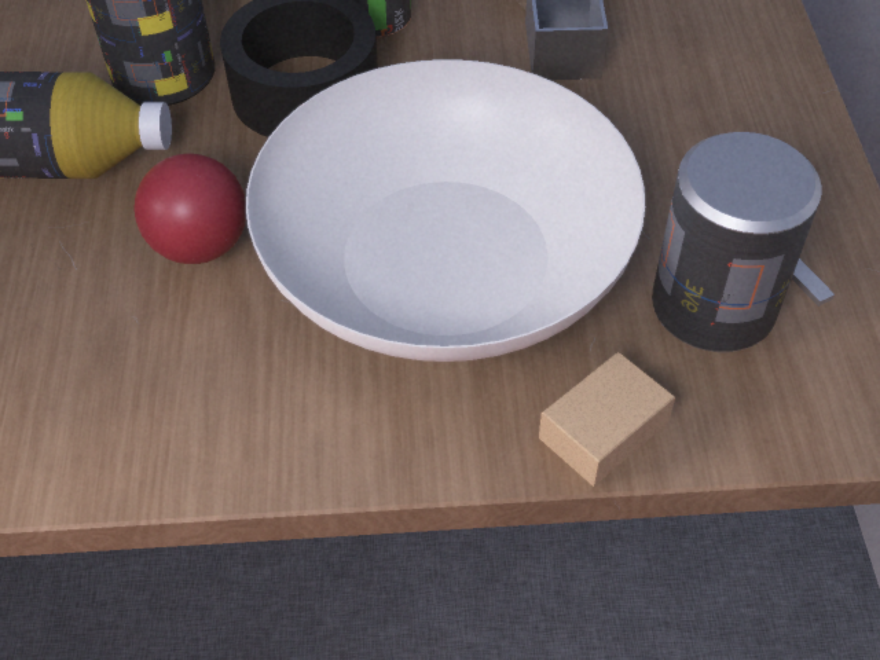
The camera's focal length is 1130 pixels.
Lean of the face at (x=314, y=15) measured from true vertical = 0°
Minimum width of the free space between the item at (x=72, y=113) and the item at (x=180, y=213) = 3.1 cm
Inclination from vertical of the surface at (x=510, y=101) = 31°
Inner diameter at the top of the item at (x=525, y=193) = 22.6 cm
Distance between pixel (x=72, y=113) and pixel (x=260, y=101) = 12.0 cm
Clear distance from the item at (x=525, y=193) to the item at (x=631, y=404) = 2.9 cm
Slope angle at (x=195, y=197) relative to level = 35°
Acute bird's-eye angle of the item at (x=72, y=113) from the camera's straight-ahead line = 88°
